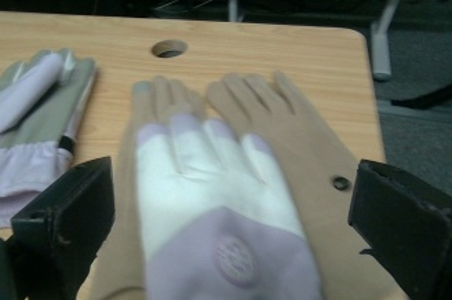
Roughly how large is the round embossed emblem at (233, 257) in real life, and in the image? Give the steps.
Real span ≈ 2.8 cm
Endpoints: (223, 237), (247, 285)
Span in the image = √((247 - 223)² + (285 - 237)²) = 54 px
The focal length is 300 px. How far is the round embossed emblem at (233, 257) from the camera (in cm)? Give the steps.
Distance from the camera = focal length × real span / span in the image = 300 × 2.8 / 54 = 15.6 cm
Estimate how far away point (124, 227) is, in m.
0.23
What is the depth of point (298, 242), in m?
0.18
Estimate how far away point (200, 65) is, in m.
0.38
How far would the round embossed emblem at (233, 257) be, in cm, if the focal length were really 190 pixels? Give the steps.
Distance from the camera = focal length × real span / span in the image = 190 × 2.8 / 54 = 9.9 cm
